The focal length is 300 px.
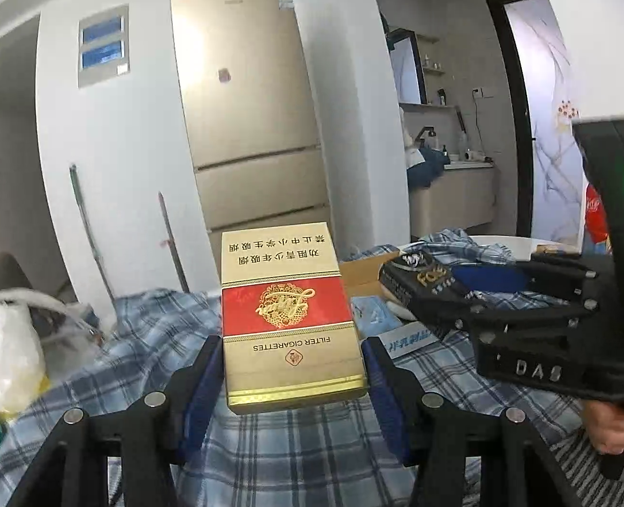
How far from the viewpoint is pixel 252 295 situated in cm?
12.5

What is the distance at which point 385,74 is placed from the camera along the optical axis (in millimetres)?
1257

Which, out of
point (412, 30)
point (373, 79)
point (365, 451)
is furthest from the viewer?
point (412, 30)

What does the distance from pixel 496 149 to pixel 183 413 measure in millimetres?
2341

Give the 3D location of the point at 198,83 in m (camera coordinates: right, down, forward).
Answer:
(-0.417, -0.652, 0.928)

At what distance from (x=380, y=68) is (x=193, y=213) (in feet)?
4.12

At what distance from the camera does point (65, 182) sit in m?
1.19

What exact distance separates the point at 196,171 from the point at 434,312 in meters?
1.06

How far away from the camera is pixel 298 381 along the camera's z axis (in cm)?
10.4

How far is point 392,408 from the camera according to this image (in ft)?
0.26

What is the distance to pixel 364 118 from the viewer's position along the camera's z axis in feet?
4.22

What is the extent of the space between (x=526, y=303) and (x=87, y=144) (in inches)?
73.66

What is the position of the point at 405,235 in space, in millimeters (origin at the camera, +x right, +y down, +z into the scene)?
(507, -97, 1547)

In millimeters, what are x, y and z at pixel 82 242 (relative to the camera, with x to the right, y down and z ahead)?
(-1299, -77, 1305)

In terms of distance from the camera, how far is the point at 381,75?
1253 millimetres

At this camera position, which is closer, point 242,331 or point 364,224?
point 242,331

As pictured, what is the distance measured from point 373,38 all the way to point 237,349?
1.59 meters

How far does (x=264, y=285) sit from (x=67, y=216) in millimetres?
1760

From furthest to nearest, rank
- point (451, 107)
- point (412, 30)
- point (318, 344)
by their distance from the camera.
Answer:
1. point (451, 107)
2. point (412, 30)
3. point (318, 344)

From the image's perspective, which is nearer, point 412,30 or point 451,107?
point 412,30

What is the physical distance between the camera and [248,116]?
3.394 feet

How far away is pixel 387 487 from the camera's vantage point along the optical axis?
0.486ft

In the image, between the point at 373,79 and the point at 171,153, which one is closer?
the point at 373,79
